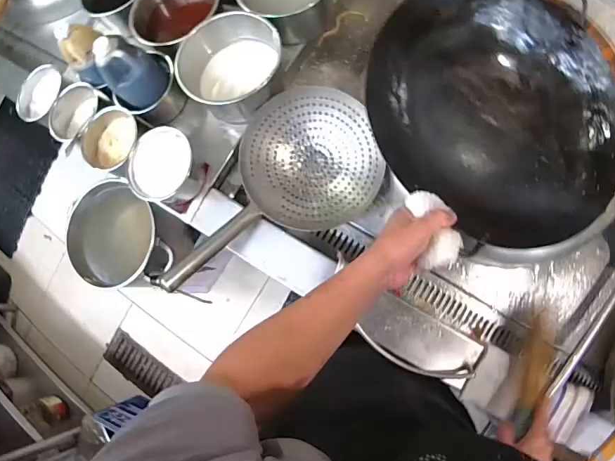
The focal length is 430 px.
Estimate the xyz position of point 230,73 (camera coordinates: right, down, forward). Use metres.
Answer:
(-0.139, -0.284, 0.742)

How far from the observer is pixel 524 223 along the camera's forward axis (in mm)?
606

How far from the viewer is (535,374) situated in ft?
1.929

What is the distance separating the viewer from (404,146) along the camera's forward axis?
0.581m

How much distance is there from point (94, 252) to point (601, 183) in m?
1.099

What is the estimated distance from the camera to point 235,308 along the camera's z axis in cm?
154.5

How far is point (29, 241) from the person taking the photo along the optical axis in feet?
5.686

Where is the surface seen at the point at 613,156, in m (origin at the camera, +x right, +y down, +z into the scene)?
(0.506, -0.119, 0.579)

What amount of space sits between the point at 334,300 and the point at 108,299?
1.450m

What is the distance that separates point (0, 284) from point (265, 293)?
4.119 feet

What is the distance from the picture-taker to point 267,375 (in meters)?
0.416

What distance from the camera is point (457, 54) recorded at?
0.648 meters

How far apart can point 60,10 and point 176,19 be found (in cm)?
52.1

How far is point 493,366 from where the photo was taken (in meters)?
0.619

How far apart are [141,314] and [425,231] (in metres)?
1.401

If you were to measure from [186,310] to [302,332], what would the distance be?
48.49 inches

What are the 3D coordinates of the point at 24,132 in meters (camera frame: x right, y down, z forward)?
(-1.392, -0.472, 1.757)

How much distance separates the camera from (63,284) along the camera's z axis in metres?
1.682
